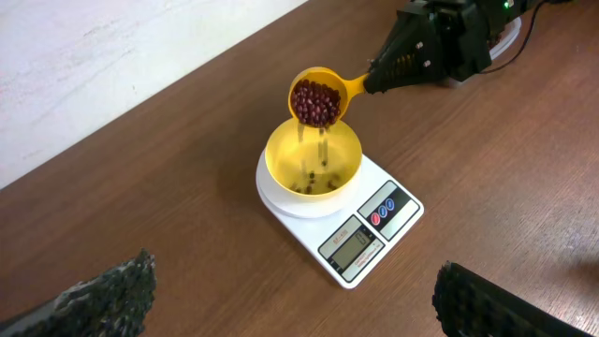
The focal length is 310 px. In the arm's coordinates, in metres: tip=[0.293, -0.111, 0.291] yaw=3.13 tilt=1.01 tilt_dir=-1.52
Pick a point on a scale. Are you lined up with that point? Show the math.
Scale: at (404, 198)
Where the gripper would land, going straight down: (324, 332)
Error right in the image ~ 0.113 m
Error up in the image ~ 0.159 m
Image right, in the arm's axes = (cos(yaw), sin(yaw)) = (cos(3.13), sin(3.13)) = (-1.000, 0.012)
Image up, in the arm's axes = (-sin(yaw), cos(yaw)) = (-0.012, -1.000)
Move = error right * image right + error up * image up = 0.113 * (-1.000, 0.012) + 0.159 * (-0.012, -1.000) = (-0.115, -0.158) m
Target = tip + move = (0.293, -0.111) + (-0.115, -0.158) = (0.178, -0.269) m
Distance to move = sqrt((-0.115)**2 + (-0.158)**2) = 0.195 m
Lined up (within 0.02 m)? 0.195 >= 0.02, so no
